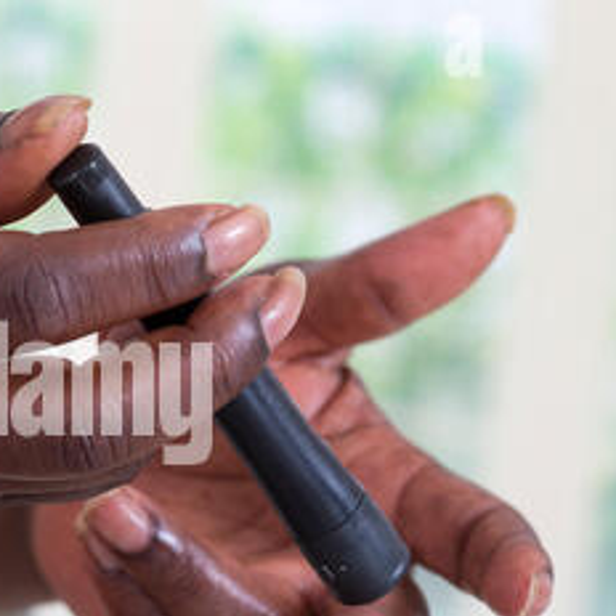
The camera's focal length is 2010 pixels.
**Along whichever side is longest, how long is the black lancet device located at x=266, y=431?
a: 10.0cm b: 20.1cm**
a

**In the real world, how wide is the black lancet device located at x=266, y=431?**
1.3cm.

